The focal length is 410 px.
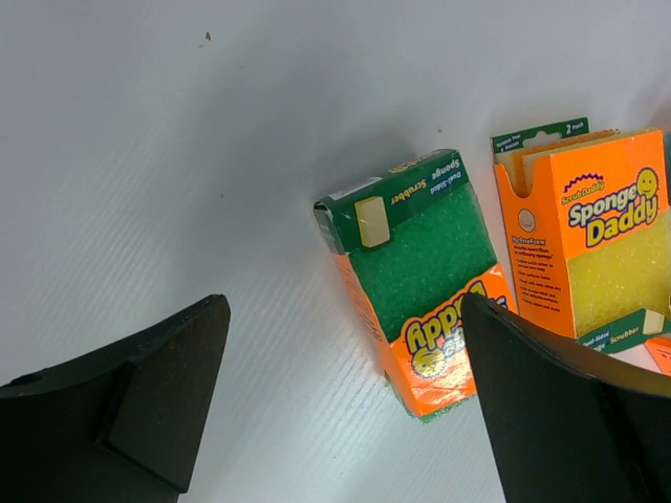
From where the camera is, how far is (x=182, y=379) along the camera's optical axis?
0.362 feet

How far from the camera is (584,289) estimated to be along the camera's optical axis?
0.710ft

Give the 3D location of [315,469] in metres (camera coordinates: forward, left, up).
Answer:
(0.249, 0.016, -0.133)

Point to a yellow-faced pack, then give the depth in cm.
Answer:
[592,225], 21.1 cm

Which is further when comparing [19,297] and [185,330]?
[19,297]

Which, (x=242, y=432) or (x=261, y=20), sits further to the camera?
(x=242, y=432)

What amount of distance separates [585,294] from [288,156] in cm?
17.6

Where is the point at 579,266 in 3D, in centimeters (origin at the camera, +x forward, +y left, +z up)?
(21.4, -12.5, -0.8)

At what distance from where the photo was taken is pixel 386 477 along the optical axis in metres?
0.258

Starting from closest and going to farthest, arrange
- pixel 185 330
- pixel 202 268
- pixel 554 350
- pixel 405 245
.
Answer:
pixel 554 350
pixel 185 330
pixel 405 245
pixel 202 268

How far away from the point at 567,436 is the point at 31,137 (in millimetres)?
249

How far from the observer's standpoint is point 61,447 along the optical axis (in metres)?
0.065

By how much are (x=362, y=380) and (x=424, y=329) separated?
0.228 ft

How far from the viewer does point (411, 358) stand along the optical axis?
19.9cm

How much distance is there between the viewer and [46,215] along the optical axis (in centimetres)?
20.5

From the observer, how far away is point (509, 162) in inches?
9.20

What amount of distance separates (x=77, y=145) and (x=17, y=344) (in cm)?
10.7

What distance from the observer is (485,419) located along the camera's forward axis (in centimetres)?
12.6
